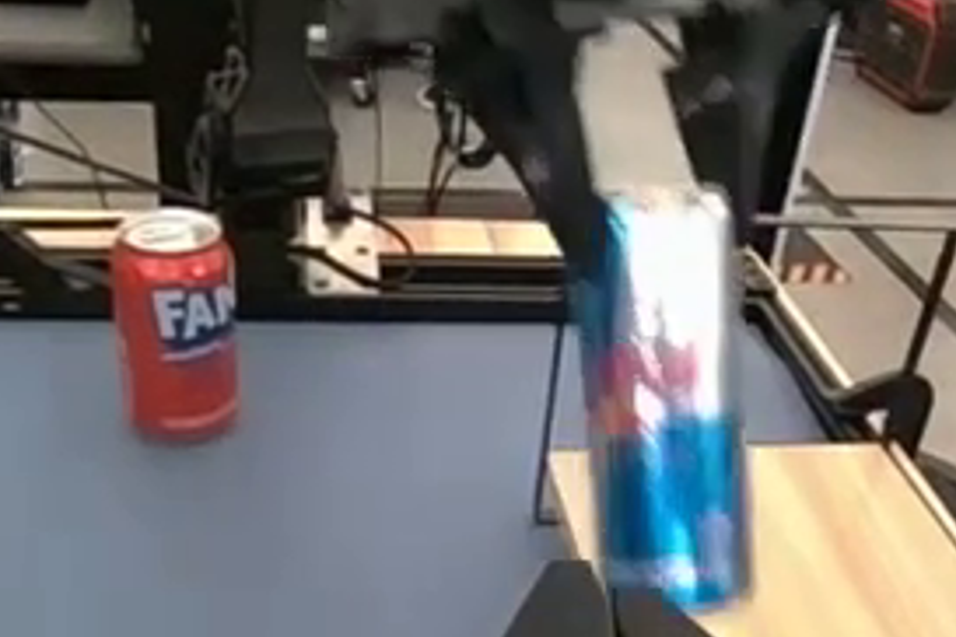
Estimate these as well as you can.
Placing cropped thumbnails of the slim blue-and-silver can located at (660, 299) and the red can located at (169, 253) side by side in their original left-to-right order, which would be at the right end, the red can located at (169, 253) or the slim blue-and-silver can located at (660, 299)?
the slim blue-and-silver can
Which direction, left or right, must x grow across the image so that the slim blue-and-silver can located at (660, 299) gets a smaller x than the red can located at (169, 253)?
left
